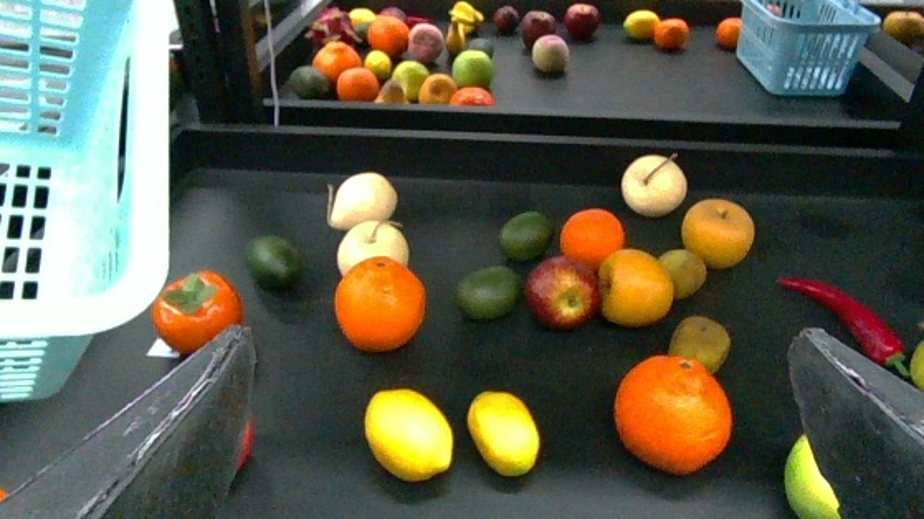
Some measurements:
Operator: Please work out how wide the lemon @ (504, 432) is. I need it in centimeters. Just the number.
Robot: 5.8
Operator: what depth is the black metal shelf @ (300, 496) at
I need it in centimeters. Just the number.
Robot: 57.2
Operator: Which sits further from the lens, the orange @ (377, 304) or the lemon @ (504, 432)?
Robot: orange
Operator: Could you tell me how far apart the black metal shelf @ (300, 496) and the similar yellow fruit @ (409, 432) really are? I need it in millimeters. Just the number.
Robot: 113
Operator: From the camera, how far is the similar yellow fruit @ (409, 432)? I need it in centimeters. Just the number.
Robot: 56.6
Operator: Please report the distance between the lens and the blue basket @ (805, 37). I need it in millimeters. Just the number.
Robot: 1421
